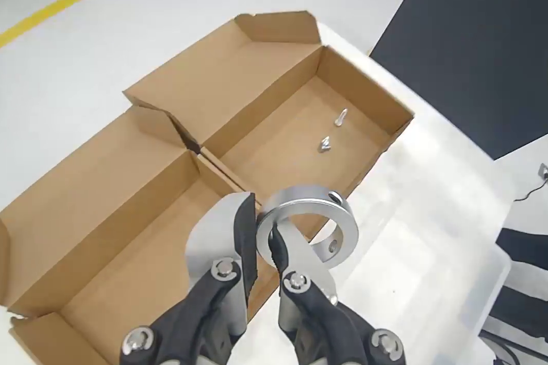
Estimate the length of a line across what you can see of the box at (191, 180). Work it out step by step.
Real size ~ 65.0 cm
Endpoints: (26, 350), (324, 46)
Size in pixels = sqrt((324 - 26)**2 + (350 - 46)**2) = 426 px
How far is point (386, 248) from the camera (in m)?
0.428
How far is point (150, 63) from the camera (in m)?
1.278
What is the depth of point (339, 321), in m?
0.076
